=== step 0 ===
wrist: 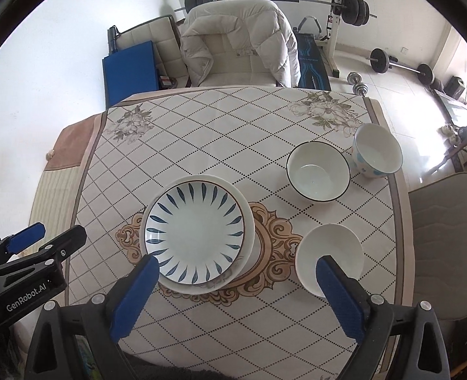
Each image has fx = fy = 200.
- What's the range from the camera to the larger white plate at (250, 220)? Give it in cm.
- Around 30.8 centimeters
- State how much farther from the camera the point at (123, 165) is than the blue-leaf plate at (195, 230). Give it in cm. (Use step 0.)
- Around 11.3 centimeters
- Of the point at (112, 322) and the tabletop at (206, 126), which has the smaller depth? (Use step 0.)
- The point at (112, 322)
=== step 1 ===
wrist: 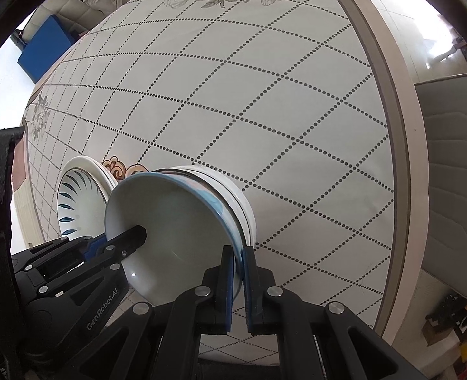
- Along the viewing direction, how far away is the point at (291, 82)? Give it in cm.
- Around 16.9 centimeters
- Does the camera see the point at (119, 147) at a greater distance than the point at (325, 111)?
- Yes
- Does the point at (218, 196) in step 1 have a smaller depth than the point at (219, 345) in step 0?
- Yes
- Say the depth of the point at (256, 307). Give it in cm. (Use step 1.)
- Around 6.8 centimeters
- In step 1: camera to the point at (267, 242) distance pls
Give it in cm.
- Around 20.3 centimeters
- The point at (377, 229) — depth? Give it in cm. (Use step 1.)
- Around 16.9 centimeters
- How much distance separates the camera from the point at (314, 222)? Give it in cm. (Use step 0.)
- Around 33.3 centimeters
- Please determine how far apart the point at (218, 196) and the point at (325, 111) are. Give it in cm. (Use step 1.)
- Around 13.4 centimeters
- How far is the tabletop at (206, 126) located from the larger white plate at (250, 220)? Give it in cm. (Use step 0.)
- Around 25.7 centimeters
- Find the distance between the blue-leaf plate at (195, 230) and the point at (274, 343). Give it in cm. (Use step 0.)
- Around 25.1 centimeters
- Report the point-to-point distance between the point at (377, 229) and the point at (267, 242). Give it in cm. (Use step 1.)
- Around 12.3 centimeters
